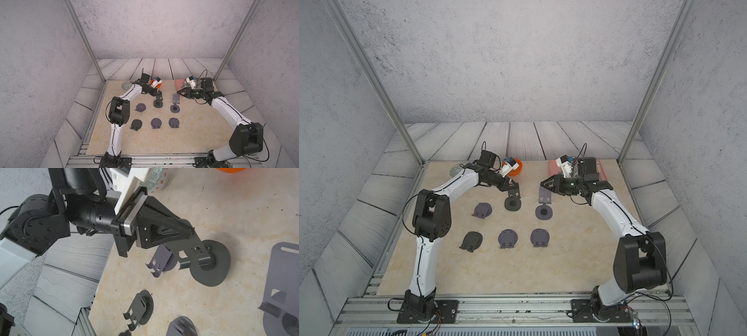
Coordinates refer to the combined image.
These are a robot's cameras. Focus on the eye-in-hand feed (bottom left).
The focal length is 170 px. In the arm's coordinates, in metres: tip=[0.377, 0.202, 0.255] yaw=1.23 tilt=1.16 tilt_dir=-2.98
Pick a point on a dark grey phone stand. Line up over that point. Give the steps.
Dark grey phone stand: pixel (211, 262)
Spot straight below the gripper: (282, 334)
Error right in the image: about -0.061 m
Error up in the image: about 0.104 m
Image right, in the arm's axes = (cos(yaw), sin(yaw)) = (cos(1.23), sin(1.23)) = (0.334, 0.942)
Image up, in the arm's axes = (-sin(yaw), cos(yaw)) = (-0.942, 0.334)
Move = error right * image right + error up * image up = -0.061 * (0.334, 0.942) + 0.104 * (-0.942, 0.334) = (-0.118, -0.023) m
New position = tip + move = (0.377, 0.202) + (-0.118, -0.023) = (0.259, 0.179) m
Length of the move = sqrt((-0.118)^2 + (-0.023)^2) = 0.120 m
Already lined up (within 0.02 m)? 0.120 >= 0.02, so no
